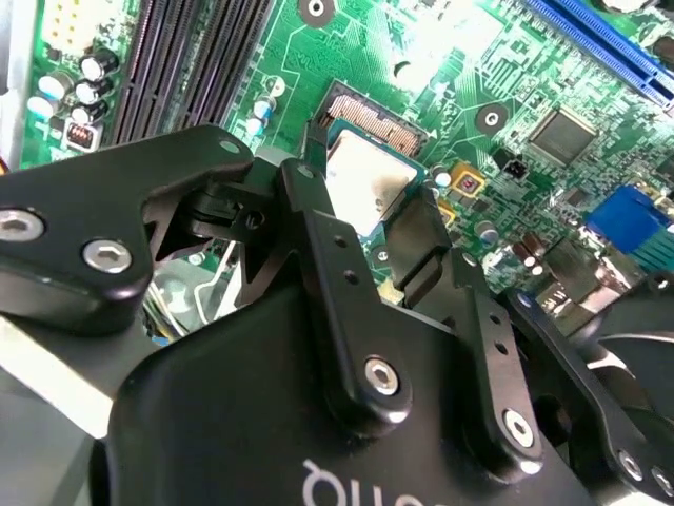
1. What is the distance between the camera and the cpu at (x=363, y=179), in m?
I'd say 0.153 meters.
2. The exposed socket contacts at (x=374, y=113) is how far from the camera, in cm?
Roughly 15.3 centimeters.
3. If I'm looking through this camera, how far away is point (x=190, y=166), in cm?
9.3 centimeters.
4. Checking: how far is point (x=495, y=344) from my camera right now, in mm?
The camera is 93 millimeters from point (x=495, y=344).
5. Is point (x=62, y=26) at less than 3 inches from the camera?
no
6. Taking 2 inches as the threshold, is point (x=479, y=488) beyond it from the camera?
yes
